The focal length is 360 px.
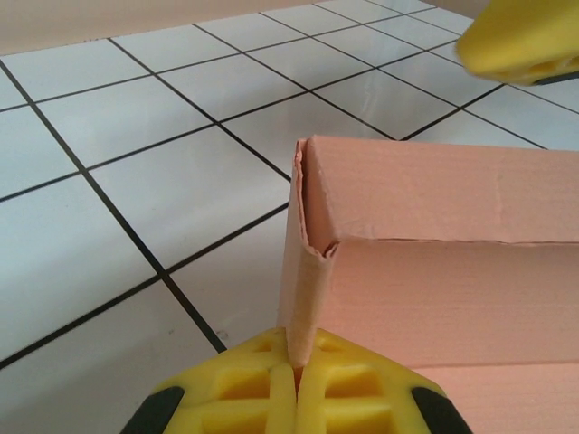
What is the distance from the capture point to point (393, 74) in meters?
0.370

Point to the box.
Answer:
(434, 270)

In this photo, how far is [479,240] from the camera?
0.061m

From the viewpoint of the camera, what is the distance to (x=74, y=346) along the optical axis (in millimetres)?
147

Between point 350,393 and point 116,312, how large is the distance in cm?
12.5

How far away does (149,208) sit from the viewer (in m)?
0.206

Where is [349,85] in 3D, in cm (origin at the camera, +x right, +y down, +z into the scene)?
(5.9, -12.8, 34.1)

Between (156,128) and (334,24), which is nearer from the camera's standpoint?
(156,128)

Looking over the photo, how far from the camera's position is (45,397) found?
0.133 metres

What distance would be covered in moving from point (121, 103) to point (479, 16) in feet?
0.827

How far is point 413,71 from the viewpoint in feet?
1.248

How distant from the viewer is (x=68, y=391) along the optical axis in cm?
13.5

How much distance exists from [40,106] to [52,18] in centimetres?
14.9

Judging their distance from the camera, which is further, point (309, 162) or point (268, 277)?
point (268, 277)

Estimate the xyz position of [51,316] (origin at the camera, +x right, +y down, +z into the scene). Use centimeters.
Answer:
(-10.3, 4.3, 15.5)

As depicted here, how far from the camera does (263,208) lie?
0.214 meters

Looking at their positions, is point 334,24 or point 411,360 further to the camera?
point 334,24

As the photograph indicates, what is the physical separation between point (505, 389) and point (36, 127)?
1.030 feet
